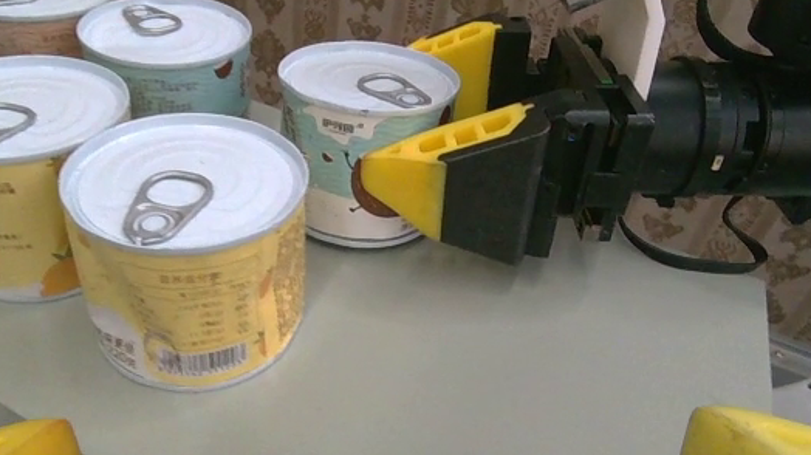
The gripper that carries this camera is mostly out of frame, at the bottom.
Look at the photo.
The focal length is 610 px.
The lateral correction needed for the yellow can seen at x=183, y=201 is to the left.
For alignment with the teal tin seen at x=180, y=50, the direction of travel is left.
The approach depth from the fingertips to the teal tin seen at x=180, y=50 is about 0.20 m.
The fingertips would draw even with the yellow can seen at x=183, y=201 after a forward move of 0.10 m.
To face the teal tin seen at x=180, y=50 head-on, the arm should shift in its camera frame up.
